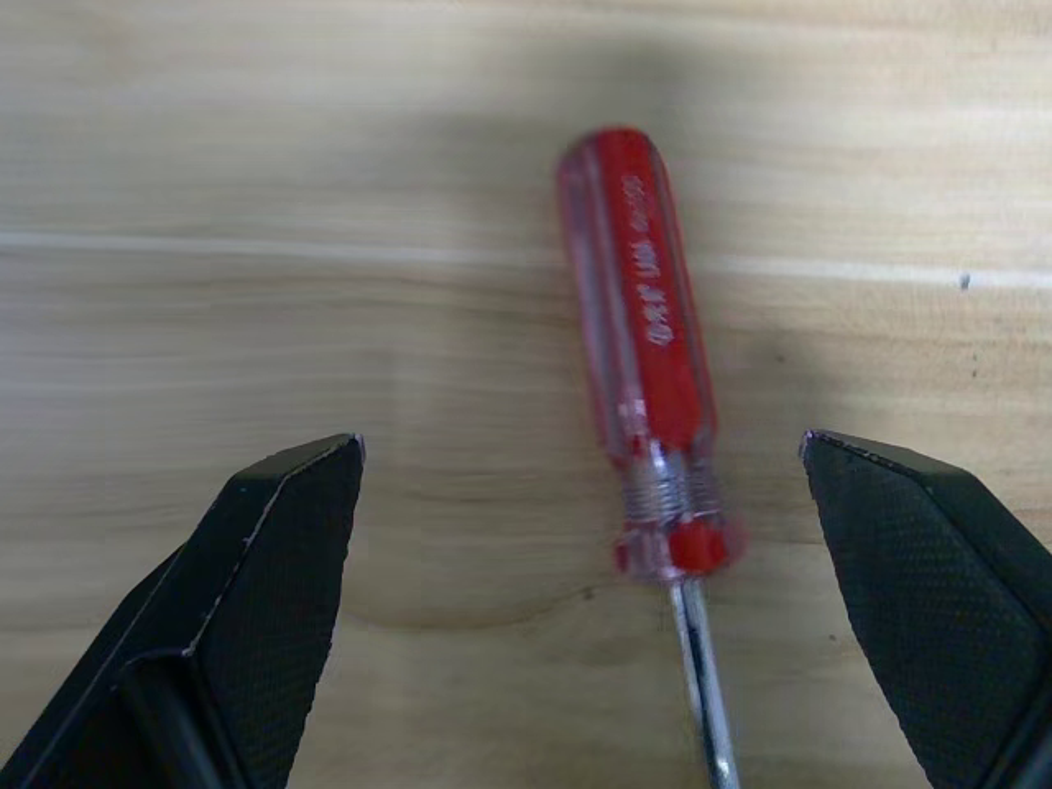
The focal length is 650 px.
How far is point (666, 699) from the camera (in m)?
0.114
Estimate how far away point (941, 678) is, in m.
0.069
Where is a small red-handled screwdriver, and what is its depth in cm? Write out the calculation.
Location: (651, 354)
Edges: (615, 467), (712, 451)
Size in the image = sqrt((712 - 615)^2 + (467 - 451)^2) = 98 px
Physical size ≈ 1.8 cm
Distance from the camera = focal length * physical size / size in the image = 650 * 1.8 / 98 = 11.9 cm
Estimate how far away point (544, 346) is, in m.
0.130
